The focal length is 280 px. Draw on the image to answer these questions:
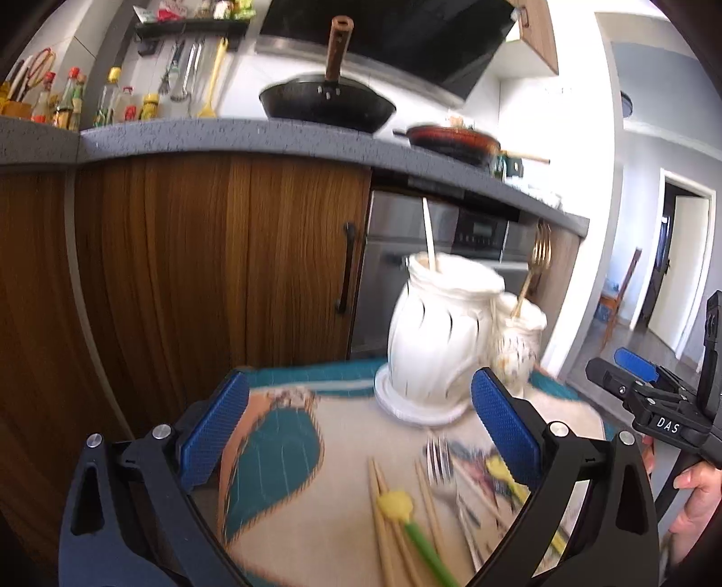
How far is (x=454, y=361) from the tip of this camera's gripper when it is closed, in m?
0.108

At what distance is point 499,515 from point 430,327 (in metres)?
0.173

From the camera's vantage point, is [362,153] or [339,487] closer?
[339,487]

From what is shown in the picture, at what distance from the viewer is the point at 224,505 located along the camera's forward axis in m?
0.146

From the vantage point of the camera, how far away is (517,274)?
692 mm

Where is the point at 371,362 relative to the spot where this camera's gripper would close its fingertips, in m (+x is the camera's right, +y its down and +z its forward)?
(0.018, 0.048, 0.208)

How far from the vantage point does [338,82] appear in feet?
1.449

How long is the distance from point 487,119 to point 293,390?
1.511 m

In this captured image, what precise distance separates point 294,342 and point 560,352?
3.859 ft

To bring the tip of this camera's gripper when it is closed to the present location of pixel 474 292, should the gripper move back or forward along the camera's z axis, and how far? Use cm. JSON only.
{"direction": "forward", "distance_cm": 5.9}

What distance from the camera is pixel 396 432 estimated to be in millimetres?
238

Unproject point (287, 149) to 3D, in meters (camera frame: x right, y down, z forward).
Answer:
(-0.090, -0.188, 0.313)

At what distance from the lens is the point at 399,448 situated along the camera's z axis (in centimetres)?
22.0

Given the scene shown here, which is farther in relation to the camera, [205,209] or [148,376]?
[148,376]

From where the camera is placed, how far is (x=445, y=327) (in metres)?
0.201

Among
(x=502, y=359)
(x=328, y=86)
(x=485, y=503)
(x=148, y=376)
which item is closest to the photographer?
(x=485, y=503)

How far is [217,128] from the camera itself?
0.262 metres

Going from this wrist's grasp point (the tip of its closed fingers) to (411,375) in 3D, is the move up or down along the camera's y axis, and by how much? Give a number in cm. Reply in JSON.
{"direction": "down", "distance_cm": 3.2}

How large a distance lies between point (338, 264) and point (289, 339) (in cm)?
15.0

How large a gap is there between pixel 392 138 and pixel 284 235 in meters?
0.810

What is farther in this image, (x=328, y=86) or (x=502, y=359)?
(x=328, y=86)

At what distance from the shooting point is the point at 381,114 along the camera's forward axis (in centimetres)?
58.4

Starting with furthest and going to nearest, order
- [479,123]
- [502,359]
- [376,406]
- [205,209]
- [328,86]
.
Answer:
[479,123]
[328,86]
[205,209]
[376,406]
[502,359]

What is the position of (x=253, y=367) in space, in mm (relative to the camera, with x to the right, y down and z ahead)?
(-177, 121, 441)

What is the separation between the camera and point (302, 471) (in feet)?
0.602

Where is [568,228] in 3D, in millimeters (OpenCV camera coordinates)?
(731, -235, 735)

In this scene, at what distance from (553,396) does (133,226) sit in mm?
618
